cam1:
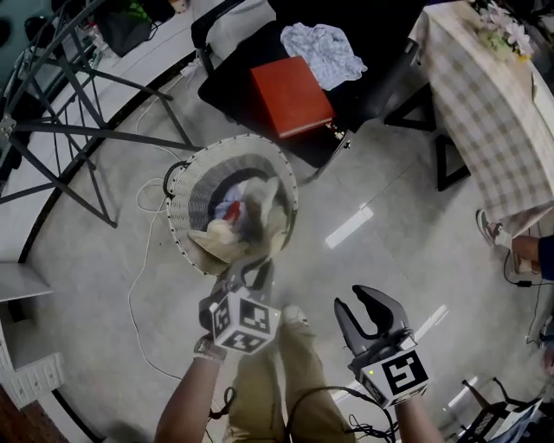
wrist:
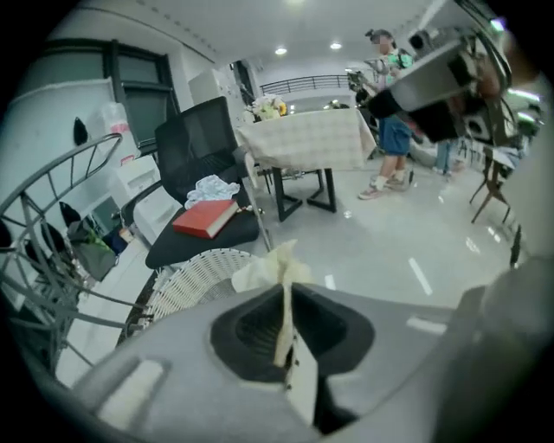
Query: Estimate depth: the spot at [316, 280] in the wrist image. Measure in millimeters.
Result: 661
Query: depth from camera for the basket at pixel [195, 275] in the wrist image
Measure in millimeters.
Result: 352
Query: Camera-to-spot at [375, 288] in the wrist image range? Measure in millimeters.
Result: 543
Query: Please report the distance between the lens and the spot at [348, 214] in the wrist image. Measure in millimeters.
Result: 1049
